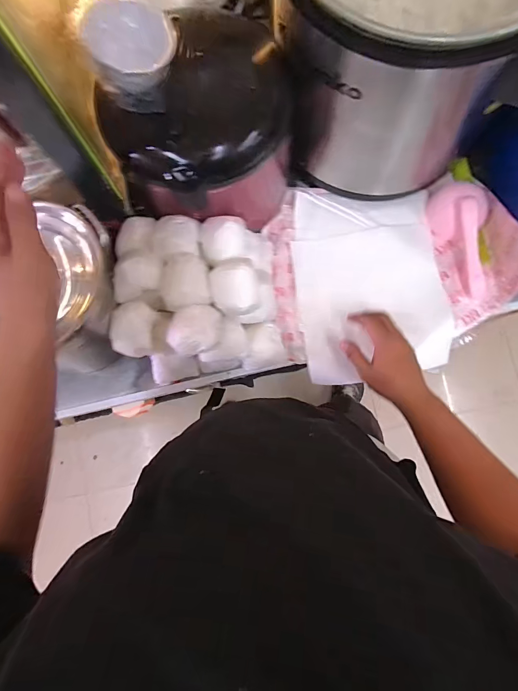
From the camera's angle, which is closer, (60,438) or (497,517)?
(497,517)

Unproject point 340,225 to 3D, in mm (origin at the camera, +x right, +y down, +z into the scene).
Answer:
(152, -224, 666)

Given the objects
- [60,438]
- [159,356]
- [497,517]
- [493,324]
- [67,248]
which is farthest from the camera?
[493,324]

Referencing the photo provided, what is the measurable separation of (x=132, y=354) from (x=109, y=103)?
12.65 inches

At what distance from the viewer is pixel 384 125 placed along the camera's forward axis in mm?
564

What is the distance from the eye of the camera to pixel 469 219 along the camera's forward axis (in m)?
0.593

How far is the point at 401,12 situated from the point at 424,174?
0.228m

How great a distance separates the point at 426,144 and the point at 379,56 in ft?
0.595

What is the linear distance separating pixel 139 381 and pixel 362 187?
21.06 inches

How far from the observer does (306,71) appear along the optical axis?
492 millimetres

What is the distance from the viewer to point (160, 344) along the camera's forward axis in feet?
1.756

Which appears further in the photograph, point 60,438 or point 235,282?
point 60,438

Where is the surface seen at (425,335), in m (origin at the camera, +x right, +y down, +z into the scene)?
(0.292, -0.017, 0.631)

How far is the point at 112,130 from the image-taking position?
1.509ft

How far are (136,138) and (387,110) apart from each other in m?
0.371

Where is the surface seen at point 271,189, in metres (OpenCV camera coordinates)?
(0.021, -0.269, 0.618)

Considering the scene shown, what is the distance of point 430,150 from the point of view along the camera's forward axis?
1.907 ft

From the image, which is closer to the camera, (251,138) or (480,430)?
(251,138)

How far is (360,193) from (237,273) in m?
0.336

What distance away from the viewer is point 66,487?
1.305m

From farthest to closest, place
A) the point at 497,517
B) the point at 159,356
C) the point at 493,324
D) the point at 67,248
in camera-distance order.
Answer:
1. the point at 493,324
2. the point at 159,356
3. the point at 67,248
4. the point at 497,517

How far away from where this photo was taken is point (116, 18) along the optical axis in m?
0.424

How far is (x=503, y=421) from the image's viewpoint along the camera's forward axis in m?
1.423
